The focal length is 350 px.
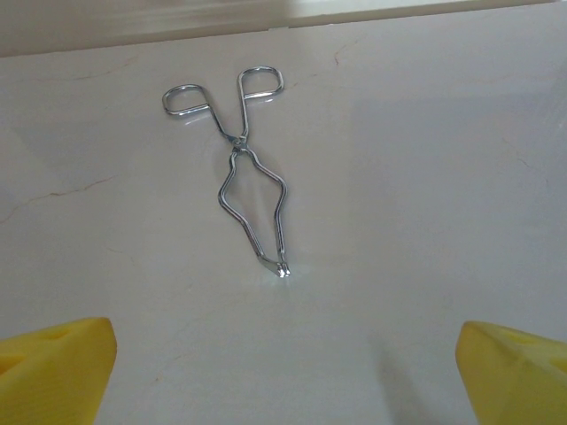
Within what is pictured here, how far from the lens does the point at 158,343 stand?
0.554 feet

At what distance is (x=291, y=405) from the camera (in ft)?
0.48

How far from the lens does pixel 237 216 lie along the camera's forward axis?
0.691ft

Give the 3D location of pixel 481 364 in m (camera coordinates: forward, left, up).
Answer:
(0.084, -0.049, -0.037)

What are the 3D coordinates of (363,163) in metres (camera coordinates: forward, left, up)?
(0.229, -0.054, 0.032)

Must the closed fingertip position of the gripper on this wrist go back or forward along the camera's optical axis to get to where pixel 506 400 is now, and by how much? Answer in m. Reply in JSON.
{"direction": "back", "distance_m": 0.019}

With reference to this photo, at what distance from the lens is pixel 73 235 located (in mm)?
220

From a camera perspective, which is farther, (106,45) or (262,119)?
(106,45)

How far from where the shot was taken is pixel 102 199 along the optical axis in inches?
9.35

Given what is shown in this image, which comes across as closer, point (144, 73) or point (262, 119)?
point (262, 119)

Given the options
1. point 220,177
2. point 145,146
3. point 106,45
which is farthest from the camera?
point 106,45

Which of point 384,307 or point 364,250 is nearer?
point 384,307

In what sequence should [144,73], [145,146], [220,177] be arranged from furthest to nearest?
[144,73], [145,146], [220,177]

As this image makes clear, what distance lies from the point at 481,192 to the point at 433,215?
34mm

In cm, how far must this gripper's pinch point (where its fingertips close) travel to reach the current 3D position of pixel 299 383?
7.0

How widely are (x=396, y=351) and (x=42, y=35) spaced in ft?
1.73

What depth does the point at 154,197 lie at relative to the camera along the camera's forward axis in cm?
23.3

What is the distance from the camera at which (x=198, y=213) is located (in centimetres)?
21.9

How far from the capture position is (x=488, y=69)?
281 millimetres

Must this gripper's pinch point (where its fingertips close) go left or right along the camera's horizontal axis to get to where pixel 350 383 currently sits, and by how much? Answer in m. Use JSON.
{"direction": "right", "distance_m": 0.028}

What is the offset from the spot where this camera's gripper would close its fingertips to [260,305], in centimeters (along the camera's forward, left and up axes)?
(8.1, 1.2, -1.3)

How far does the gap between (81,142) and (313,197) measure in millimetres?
203

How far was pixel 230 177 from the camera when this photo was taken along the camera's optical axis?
23.3 centimetres

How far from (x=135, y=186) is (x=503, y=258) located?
22.9cm

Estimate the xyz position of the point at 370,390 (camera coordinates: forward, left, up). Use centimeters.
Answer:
(14.5, -3.7, -7.5)

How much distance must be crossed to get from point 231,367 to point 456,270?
0.12 meters

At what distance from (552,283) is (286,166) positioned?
159mm
